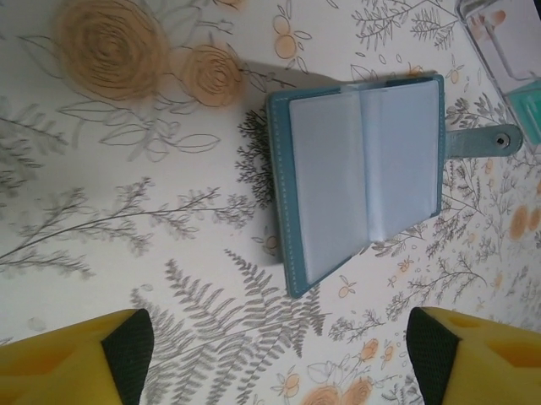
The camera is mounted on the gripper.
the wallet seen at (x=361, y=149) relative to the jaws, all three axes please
0.049m to the right, 0.016m up, 0.116m forward
